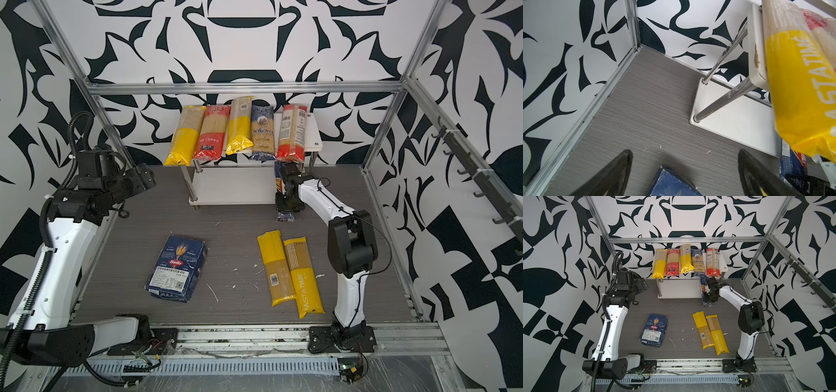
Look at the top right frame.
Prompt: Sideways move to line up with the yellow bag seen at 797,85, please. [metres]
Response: right: 0.118 metres

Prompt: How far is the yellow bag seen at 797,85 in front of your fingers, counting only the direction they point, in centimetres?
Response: 4.2 centimetres

